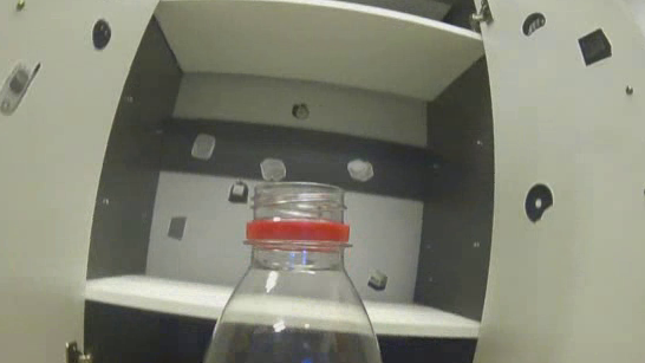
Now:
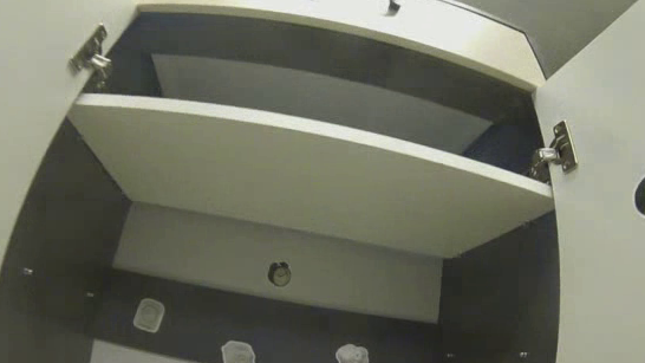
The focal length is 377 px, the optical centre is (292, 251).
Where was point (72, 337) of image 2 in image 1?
[145, 171]
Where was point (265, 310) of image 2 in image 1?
[291, 138]
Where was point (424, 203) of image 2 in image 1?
[395, 52]
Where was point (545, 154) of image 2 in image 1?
[476, 16]
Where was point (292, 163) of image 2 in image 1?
[304, 28]
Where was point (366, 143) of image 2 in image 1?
[349, 11]
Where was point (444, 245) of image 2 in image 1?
[423, 88]
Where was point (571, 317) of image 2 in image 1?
[498, 111]
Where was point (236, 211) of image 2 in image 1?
[266, 70]
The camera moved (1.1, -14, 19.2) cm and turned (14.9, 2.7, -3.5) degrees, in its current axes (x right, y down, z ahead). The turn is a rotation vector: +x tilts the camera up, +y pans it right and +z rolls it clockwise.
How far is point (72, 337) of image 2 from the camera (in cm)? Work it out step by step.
Same point in image 1: (145, 171)
Lens distortion: too large to triangulate
Estimated depth ≈ 38.0 cm
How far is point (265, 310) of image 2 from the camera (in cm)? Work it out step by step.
Same point in image 1: (291, 138)
Lens distortion: too large to triangulate
Estimated depth ≈ 48.2 cm
